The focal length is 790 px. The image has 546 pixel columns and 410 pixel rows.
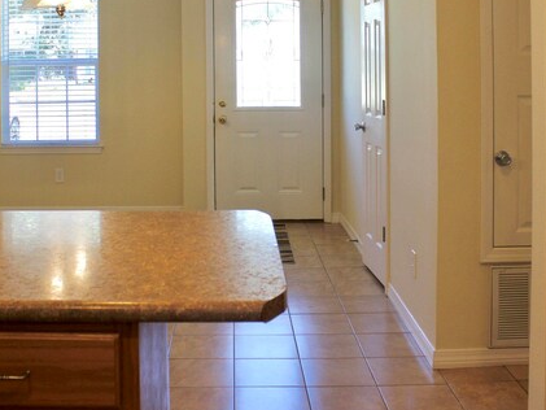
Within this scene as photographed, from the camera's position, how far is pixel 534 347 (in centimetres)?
231

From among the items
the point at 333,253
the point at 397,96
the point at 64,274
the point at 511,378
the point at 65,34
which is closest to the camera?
the point at 64,274

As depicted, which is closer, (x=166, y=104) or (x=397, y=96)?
(x=397, y=96)

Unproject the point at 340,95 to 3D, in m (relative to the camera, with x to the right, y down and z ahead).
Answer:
(0.56, -0.91, 6.55)

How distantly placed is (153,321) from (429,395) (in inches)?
80.0

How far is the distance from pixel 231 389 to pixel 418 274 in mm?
1084

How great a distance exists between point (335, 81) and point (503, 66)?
3466mm

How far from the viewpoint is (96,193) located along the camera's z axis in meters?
6.93

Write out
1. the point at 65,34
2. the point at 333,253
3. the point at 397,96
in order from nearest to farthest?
the point at 397,96 → the point at 333,253 → the point at 65,34

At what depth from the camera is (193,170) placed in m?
6.57

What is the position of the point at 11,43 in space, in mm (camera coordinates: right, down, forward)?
(-2292, -1413, 6749)

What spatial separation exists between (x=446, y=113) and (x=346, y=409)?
4.07ft

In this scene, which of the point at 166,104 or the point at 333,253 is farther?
the point at 166,104

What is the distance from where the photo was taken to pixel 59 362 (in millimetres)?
1384

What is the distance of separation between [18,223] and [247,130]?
15.0ft

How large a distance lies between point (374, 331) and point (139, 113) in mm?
3653

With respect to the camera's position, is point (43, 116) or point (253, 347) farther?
point (43, 116)

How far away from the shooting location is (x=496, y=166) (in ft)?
10.7

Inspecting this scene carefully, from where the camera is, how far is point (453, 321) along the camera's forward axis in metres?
3.38

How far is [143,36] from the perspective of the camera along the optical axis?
674 centimetres

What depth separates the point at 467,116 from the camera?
326 centimetres

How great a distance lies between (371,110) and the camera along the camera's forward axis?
495 cm

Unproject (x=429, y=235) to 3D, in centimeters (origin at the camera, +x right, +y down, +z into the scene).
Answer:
(68, 13, 346)
